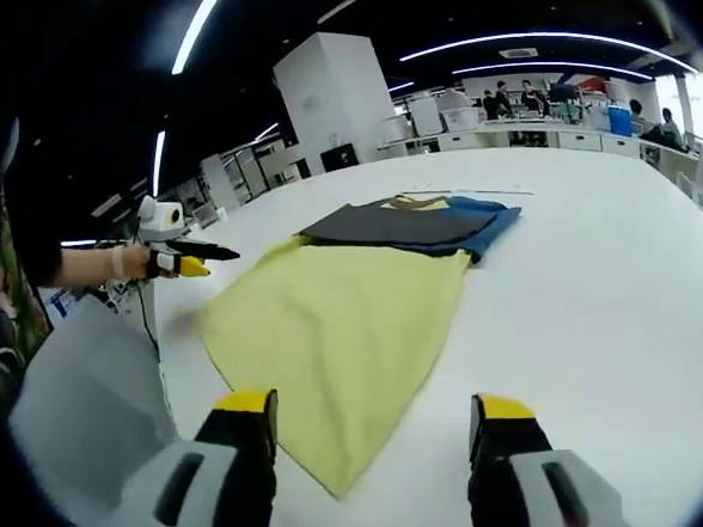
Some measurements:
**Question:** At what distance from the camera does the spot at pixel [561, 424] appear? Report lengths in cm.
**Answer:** About 8.0 centimeters.

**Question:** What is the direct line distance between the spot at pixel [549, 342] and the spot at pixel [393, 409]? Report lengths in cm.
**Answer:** Roughly 11.7 centimeters.

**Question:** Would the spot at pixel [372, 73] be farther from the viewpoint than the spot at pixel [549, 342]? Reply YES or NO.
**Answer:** YES

